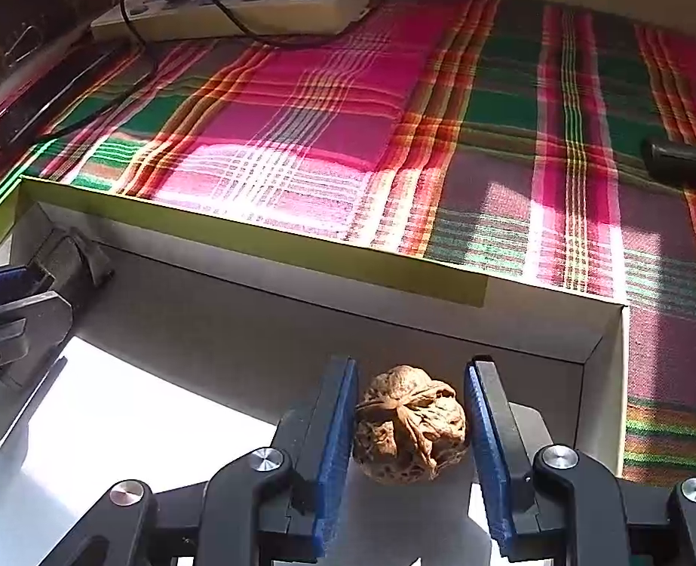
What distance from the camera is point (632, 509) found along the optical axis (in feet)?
0.21

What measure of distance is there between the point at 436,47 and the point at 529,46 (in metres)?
0.06

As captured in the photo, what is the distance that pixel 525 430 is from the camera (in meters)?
0.09

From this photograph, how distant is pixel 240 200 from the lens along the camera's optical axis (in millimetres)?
193

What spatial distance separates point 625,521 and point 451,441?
0.05 m

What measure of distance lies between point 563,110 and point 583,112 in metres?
0.01

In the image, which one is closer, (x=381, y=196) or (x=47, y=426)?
(x=47, y=426)

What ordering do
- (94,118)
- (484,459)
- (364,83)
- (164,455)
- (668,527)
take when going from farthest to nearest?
(94,118) → (364,83) → (164,455) → (484,459) → (668,527)

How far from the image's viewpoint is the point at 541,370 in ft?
0.43

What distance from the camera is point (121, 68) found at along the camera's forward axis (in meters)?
0.31

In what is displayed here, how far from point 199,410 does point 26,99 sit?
0.32 meters

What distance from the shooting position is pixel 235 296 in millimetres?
161

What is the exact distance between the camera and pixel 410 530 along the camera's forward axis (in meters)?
0.11

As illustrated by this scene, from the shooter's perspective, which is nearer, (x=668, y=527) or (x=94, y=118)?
(x=668, y=527)

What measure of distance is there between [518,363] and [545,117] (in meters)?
0.14

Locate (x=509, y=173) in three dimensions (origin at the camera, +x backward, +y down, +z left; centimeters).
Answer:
(-18.6, -4.7, -6.9)

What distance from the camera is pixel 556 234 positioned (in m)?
0.16

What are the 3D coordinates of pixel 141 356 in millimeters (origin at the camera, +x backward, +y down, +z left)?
(-151, 26, 73)

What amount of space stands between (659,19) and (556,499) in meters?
0.40

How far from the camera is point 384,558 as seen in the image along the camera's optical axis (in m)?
0.11

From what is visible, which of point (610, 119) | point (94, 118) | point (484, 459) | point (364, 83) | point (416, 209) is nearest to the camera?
point (484, 459)

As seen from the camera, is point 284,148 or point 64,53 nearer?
point 284,148

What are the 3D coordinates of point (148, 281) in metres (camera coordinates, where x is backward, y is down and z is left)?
(-0.171, 0.000, 0.079)
